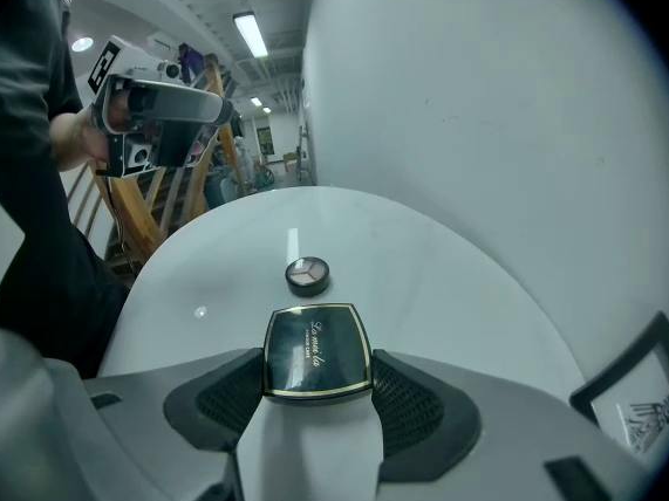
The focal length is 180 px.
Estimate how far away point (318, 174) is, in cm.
225.0
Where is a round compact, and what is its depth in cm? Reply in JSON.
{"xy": [307, 275], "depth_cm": 18.8}
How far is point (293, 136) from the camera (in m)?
3.95
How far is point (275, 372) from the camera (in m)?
0.09
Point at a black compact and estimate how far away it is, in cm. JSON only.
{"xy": [318, 354], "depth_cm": 9.2}
